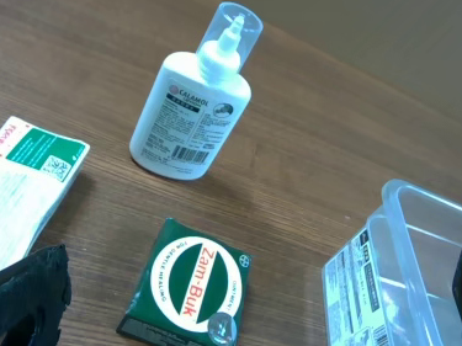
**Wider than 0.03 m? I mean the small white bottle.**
Yep.

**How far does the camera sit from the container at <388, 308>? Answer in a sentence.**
From the lens, the container at <388, 308> is about 0.217 m away.

